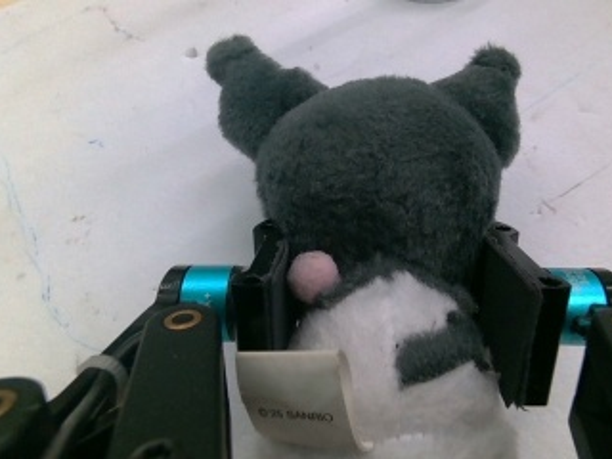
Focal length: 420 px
Next: the spot at pixel (x=29, y=77) or the spot at pixel (x=161, y=391), which is closer to the camera? Reply in plain English. -> Of the spot at pixel (x=29, y=77) and the spot at pixel (x=161, y=391), the one in front from the camera's view is the spot at pixel (x=161, y=391).
Next: the spot at pixel (x=570, y=148) or the spot at pixel (x=282, y=211), which is closer to the camera? Reply in plain English. -> Of the spot at pixel (x=570, y=148) and the spot at pixel (x=282, y=211), the one in front from the camera's view is the spot at pixel (x=282, y=211).
Next: the spot at pixel (x=467, y=339) or the spot at pixel (x=461, y=106), which is closer to the camera? Reply in plain English. -> Of the spot at pixel (x=467, y=339) and the spot at pixel (x=461, y=106), the one in front from the camera's view is the spot at pixel (x=467, y=339).
From this vantage point, how far off is the spot at pixel (x=595, y=285)? Reply in plain English. -> Along the camera's viewing axis, the spot at pixel (x=595, y=285) is 2.9 inches out.
I want to know how far the spot at pixel (x=595, y=285) is from the spot at pixel (x=282, y=211). Reply in plain English. -> The distance separating the spot at pixel (x=595, y=285) and the spot at pixel (x=282, y=211) is roughly 2.4 inches.
The spot at pixel (x=461, y=106) and the spot at pixel (x=29, y=77): distance? Reply in plain English. -> The distance from the spot at pixel (x=461, y=106) to the spot at pixel (x=29, y=77) is 7.8 inches.
